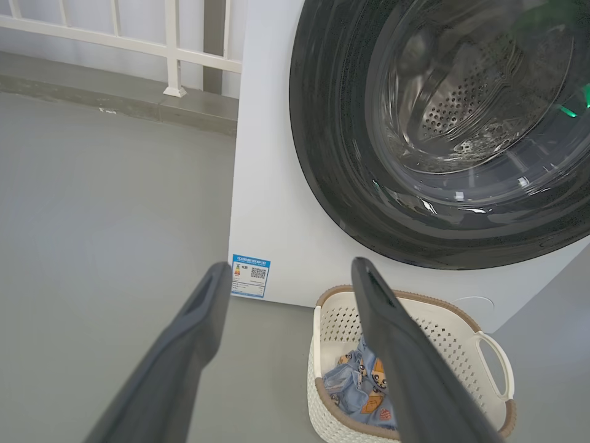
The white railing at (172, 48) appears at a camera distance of 923 mm.
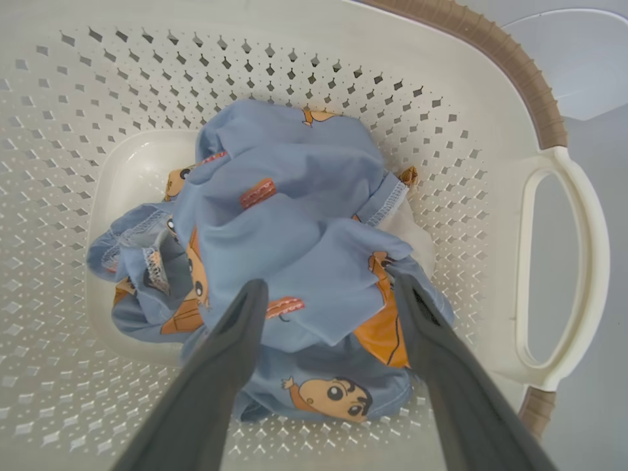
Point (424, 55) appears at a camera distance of 144 mm.
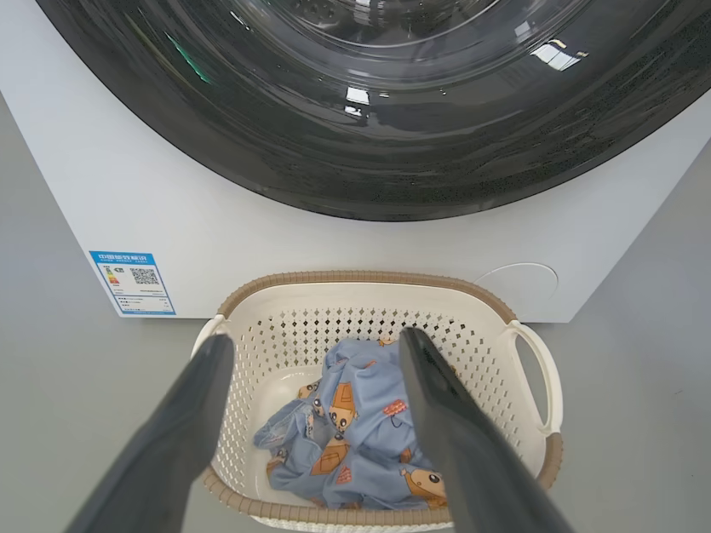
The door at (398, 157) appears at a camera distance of 308 mm.
